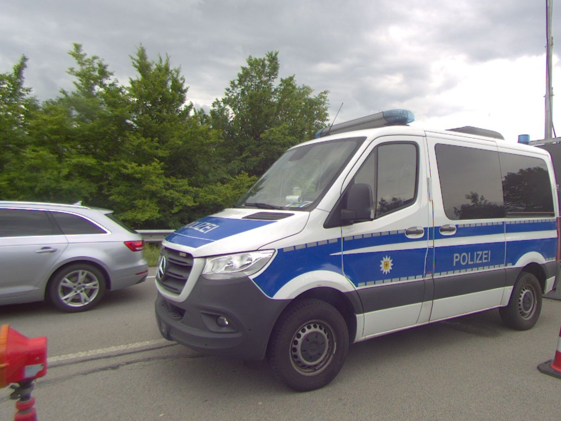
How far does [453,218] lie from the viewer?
13.4 ft

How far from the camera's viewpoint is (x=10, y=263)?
5165 mm

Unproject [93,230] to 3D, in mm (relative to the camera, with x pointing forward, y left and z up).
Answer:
(5749, 2584, -270)

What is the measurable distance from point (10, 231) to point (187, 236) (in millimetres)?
3342

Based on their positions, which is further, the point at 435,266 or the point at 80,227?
the point at 80,227

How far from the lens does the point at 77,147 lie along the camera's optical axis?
17.4 meters

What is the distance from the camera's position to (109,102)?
15006 millimetres

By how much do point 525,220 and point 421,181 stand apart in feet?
6.47

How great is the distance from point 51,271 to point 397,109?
471 cm

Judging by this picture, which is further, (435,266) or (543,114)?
(543,114)

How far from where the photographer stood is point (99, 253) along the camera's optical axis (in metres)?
5.69

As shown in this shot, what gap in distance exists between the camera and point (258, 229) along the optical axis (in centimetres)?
312

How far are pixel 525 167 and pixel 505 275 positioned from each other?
144 cm

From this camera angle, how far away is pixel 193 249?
3136mm

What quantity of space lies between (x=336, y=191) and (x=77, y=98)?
42.0ft

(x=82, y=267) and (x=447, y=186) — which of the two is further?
(x=82, y=267)

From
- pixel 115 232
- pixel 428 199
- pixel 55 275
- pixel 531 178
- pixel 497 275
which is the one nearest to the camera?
pixel 428 199

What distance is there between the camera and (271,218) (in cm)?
322

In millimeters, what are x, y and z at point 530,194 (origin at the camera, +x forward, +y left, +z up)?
(5030, -3368, 209)

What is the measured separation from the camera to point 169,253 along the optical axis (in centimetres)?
340

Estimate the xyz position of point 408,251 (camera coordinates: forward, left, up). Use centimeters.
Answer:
(371, -124, -38)

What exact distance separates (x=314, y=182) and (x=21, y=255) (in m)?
3.78

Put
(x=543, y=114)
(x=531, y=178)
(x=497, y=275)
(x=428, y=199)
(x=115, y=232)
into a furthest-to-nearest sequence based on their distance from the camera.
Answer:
(x=543, y=114) > (x=115, y=232) > (x=531, y=178) > (x=497, y=275) > (x=428, y=199)
